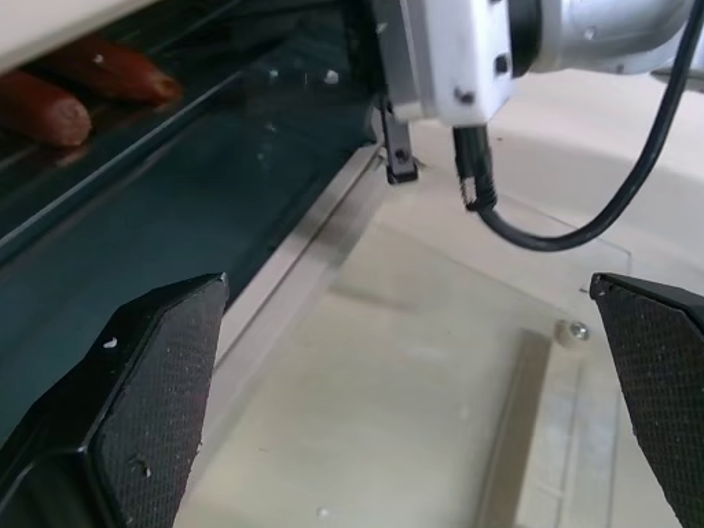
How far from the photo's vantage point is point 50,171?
165 millimetres

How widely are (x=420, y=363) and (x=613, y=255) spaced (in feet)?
0.52

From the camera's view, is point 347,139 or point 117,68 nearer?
point 117,68

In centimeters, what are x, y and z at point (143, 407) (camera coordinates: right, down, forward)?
(-2.6, 1.8, 6.9)

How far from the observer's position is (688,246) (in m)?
0.35

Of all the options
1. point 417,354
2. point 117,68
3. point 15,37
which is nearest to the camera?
point 15,37

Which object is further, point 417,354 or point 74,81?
point 417,354

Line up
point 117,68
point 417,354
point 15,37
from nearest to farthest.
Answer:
point 15,37, point 117,68, point 417,354

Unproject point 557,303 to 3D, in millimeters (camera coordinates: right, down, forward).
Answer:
(112, 21, 293)

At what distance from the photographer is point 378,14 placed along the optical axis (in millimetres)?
168

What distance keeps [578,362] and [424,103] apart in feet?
0.54

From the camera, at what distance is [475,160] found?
18.4 centimetres

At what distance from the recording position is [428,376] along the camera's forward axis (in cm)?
24.9

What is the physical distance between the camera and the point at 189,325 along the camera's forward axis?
0.281 ft

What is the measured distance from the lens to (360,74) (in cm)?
19.0

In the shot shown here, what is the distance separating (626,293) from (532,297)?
208 mm

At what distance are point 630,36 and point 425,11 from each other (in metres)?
0.09

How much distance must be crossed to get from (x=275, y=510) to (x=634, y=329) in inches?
6.15

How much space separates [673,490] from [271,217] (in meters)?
0.21

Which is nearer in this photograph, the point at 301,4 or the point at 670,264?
the point at 301,4

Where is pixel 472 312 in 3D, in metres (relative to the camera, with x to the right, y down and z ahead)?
(0.061, 0.025, 0.278)

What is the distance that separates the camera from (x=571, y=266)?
31.4 cm

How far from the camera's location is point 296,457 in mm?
214
